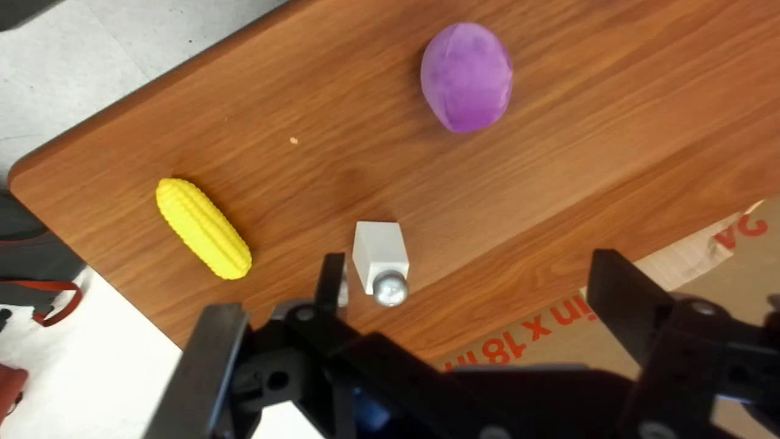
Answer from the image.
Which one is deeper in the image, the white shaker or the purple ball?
white shaker

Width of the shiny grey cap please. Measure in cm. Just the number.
2.4

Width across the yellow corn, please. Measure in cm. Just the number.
3.2

